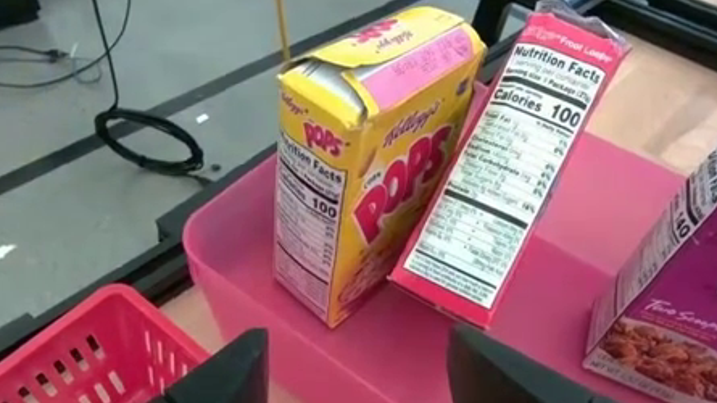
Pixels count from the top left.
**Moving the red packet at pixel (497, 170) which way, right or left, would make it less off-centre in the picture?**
left

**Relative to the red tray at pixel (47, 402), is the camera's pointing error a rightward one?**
yes

